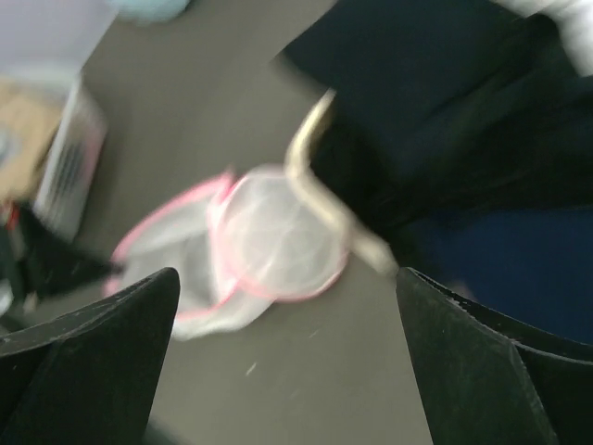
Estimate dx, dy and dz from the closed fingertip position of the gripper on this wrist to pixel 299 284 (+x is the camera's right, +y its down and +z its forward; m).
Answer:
(0.007, 0.046, 0.262)

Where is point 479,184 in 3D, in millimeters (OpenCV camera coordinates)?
(109, -25, 214)

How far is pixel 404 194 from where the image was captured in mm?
246

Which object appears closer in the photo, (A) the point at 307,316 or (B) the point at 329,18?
(B) the point at 329,18

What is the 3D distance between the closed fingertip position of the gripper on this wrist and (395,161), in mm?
132

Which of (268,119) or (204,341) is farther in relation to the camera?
(268,119)

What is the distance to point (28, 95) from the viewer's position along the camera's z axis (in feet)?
1.721

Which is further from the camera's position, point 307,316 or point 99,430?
point 307,316

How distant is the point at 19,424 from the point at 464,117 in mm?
239

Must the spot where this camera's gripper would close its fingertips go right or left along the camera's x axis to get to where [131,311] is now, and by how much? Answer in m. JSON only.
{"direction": "left", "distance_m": 0.043}

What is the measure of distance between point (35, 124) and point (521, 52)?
1.881 feet

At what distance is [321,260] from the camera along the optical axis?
0.419 meters

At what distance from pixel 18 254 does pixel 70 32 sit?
0.570 metres

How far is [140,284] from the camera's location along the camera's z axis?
11.8cm

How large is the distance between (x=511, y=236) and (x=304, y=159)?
0.154 meters

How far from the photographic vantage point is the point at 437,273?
23.1cm

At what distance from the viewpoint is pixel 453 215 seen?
22.4 centimetres

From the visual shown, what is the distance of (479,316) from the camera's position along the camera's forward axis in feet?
0.307

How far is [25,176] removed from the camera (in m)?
0.480

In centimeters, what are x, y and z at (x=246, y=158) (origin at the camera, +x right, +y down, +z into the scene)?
(-7.2, -9.7, 52.1)

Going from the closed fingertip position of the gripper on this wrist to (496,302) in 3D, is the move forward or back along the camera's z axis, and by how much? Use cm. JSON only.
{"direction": "forward", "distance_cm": 5.7}

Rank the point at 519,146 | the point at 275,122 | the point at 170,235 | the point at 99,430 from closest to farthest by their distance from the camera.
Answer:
the point at 99,430 < the point at 519,146 < the point at 170,235 < the point at 275,122

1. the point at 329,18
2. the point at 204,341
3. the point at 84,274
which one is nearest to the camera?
the point at 329,18

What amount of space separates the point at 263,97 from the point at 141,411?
49.6 cm

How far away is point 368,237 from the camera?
0.295m

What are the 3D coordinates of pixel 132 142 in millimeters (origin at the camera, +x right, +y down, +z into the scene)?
(-260, -132, 574)

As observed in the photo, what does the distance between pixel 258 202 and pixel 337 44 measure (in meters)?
0.203
